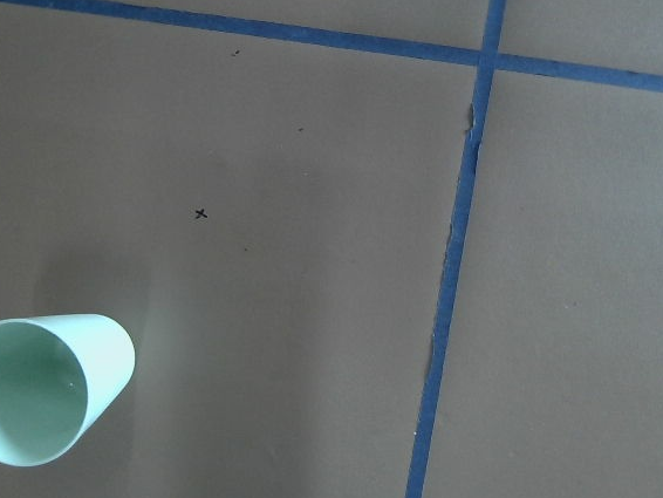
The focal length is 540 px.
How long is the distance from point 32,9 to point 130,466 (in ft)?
1.018

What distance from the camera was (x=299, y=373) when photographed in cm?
35.2

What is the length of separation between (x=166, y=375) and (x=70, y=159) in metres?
0.156

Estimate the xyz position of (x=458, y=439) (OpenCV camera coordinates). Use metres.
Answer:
(0.081, 0.122, 0.349)

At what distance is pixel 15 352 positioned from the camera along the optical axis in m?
0.318

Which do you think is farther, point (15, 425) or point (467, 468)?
point (467, 468)

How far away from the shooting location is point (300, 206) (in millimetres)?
349

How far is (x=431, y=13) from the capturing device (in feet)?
1.118

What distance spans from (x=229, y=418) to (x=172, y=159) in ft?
0.569

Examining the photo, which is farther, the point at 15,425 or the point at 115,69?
the point at 115,69

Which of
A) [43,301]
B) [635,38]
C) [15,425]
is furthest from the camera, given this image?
[43,301]

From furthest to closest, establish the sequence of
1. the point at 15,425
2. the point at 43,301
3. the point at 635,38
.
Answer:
the point at 43,301 > the point at 635,38 > the point at 15,425

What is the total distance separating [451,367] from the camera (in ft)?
1.140

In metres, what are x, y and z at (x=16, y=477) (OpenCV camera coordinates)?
(-0.212, 0.154, 0.363)

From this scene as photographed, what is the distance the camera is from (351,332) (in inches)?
13.77

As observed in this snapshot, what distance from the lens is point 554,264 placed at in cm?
34.2

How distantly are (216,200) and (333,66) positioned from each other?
115 millimetres

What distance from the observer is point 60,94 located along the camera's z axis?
35.3cm

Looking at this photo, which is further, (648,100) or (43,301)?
(43,301)

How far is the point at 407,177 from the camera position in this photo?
345 mm

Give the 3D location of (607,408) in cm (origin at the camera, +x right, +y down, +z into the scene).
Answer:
(17.3, 10.0, 34.4)

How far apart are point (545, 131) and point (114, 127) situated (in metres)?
0.277

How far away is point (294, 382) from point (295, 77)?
0.197 meters
